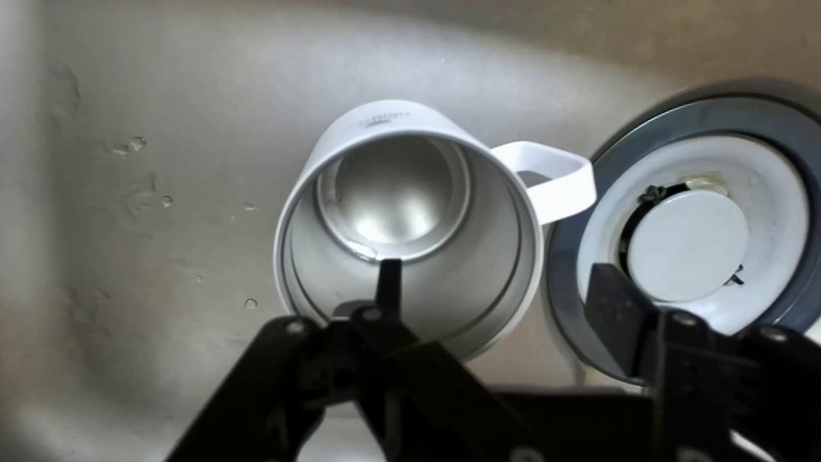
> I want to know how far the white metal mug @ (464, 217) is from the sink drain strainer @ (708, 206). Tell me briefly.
Close to 6.2 in.
